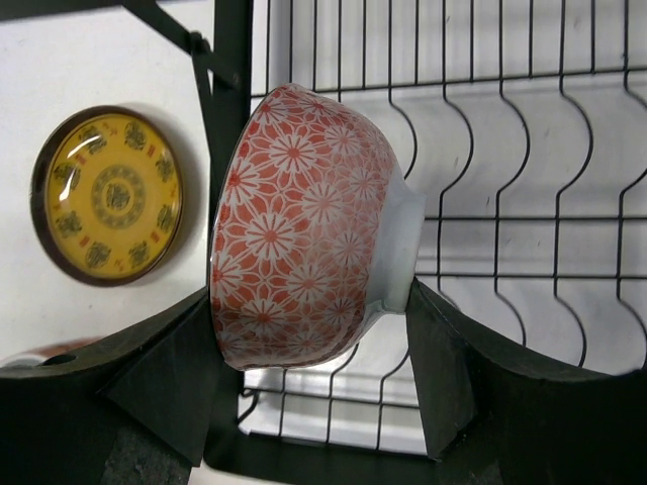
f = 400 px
Give the pixel coordinates of the yellow patterned plate. Answer in JSON.
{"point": [106, 195]}
Depth reading at pixel 105,155? In centimeters, please. Answer in JSON.
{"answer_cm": 34.2}
Depth of pixel 474,116 from the viewer? In centimeters, please. Answer in JSON.
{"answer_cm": 27.6}
